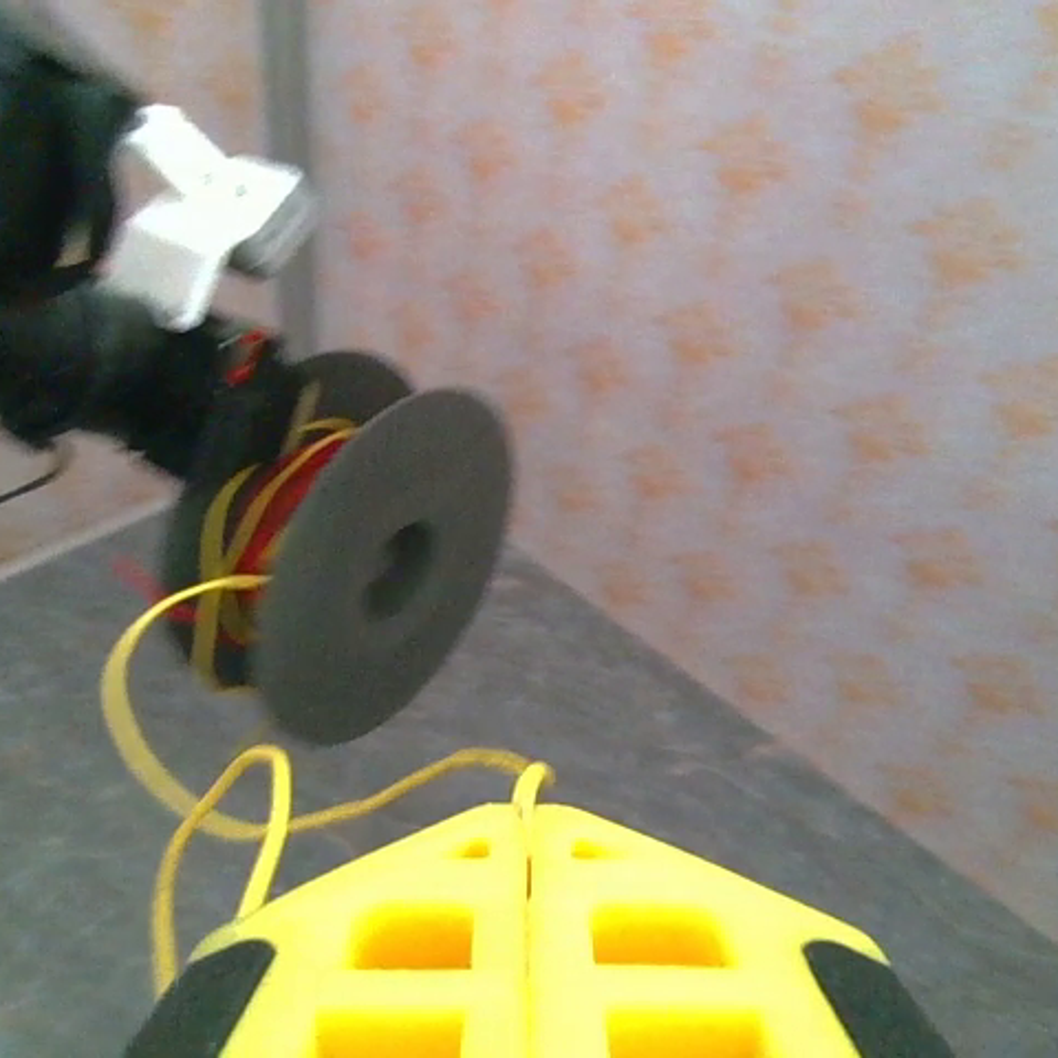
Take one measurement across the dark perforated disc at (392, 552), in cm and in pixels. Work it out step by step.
Real span ≈ 18.5 cm
Endpoints: (282, 725), (486, 405)
Span in pixels = √((486 − 282)² + (725 − 405)²) = 379 px
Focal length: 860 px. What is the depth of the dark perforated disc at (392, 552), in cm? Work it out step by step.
Depth = focal length × real span ÷ span in pixels = 860 × 18.5 ÷ 379 = 42.0 cm
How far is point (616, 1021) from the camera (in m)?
0.058
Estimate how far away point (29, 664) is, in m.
0.663
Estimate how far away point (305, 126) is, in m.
0.775
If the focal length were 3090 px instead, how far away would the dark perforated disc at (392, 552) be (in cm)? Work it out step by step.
Depth = focal length × real span ÷ span in pixels = 3090 × 18.5 ÷ 379 = 150.8 cm
